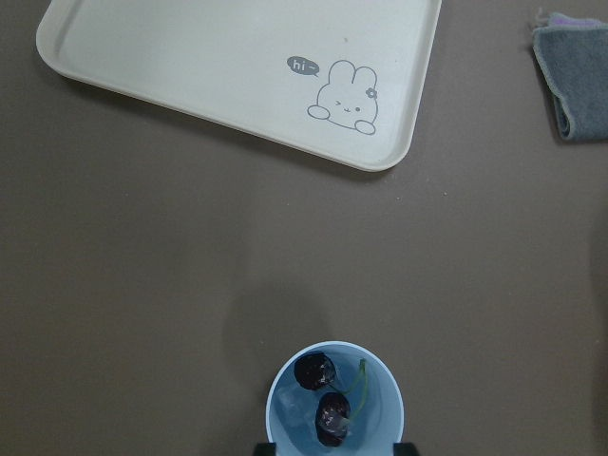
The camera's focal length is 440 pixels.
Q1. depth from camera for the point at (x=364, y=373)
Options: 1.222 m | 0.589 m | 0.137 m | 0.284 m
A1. 0.284 m

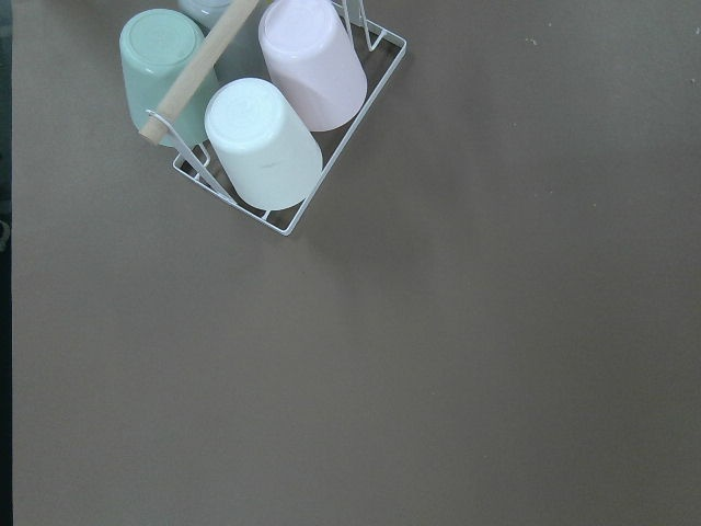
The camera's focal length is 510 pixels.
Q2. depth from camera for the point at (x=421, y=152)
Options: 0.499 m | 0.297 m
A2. 0.499 m

